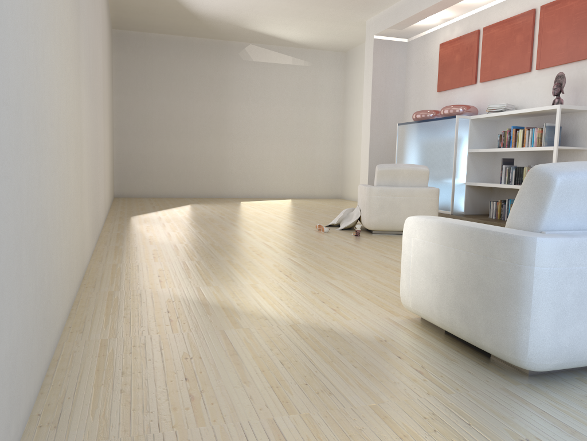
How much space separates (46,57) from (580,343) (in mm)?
2346

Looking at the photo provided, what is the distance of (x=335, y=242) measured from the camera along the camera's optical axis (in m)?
5.41

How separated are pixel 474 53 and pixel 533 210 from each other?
6506 mm

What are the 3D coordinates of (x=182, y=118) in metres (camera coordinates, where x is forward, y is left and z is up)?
(11.45, 2.50, 2.30)

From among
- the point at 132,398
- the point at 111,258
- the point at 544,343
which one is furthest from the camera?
the point at 111,258

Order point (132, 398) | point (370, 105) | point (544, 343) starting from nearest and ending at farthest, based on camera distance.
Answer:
point (132, 398) < point (544, 343) < point (370, 105)

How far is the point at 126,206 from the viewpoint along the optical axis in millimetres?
9091

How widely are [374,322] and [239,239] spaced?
3022mm

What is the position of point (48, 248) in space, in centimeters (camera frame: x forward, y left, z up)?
(201, 97, -11)

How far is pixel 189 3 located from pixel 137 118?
3145 mm

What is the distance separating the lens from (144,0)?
8851 millimetres

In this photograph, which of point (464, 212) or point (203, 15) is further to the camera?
point (203, 15)

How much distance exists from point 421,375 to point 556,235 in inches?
29.0

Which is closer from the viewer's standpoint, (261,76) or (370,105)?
(370,105)

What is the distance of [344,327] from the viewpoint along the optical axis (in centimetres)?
257

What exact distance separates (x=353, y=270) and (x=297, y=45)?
908 cm

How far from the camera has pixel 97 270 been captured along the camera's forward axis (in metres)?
3.76

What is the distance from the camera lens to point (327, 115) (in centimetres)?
1251

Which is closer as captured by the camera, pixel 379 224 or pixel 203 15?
pixel 379 224

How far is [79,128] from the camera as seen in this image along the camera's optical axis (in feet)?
10.9

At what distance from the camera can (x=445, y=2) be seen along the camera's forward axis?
7.47 metres

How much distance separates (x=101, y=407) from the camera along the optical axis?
1672 mm

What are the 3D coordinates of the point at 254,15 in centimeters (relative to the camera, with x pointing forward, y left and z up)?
(957, 73, 385)
